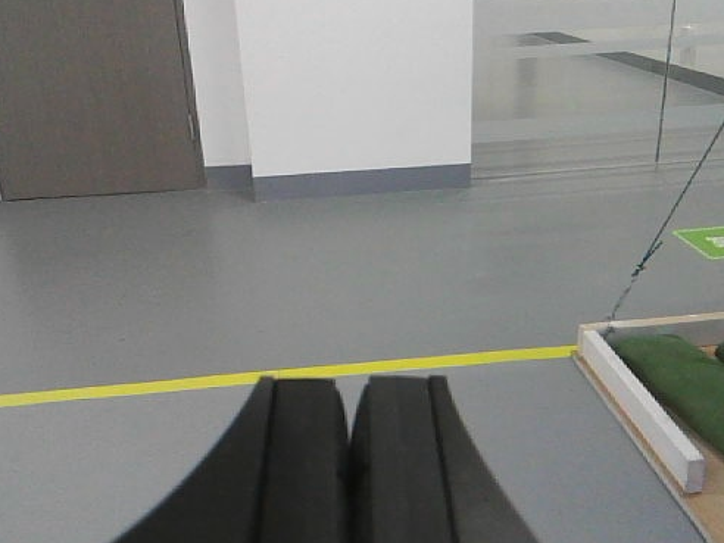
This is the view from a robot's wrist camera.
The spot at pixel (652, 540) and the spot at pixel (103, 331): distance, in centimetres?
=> 151 cm
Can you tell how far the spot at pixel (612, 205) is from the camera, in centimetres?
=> 287 cm
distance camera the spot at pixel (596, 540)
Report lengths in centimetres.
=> 130 cm
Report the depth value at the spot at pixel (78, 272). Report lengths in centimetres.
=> 250 cm
